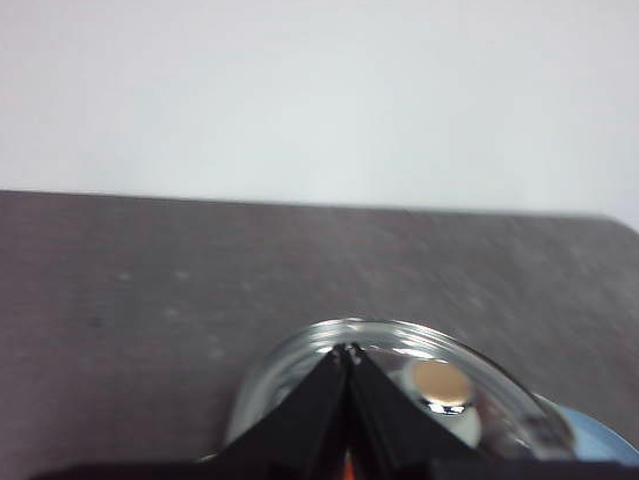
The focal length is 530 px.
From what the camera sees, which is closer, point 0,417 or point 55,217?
point 0,417

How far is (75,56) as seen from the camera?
66.1cm

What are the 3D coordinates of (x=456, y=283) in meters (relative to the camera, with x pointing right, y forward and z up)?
(0.200, 0.758, -0.064)

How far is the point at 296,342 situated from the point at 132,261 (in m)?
0.33

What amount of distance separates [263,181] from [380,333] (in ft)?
1.48

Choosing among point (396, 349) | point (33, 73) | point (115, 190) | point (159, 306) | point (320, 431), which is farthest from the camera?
point (115, 190)

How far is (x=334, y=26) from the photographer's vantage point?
724 mm

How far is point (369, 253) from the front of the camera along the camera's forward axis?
0.78m

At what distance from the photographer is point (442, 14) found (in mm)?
752

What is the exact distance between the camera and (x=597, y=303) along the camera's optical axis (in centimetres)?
79.3

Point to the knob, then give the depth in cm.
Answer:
(441, 382), 30.9 cm

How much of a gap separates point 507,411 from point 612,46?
725mm

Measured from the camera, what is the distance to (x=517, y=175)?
946mm

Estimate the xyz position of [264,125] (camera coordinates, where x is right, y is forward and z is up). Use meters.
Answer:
(-0.079, 0.777, 0.166)

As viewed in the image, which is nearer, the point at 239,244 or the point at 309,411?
the point at 309,411

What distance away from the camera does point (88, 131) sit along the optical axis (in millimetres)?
716

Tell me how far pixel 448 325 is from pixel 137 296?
1.247 feet

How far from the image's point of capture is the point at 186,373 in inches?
20.57
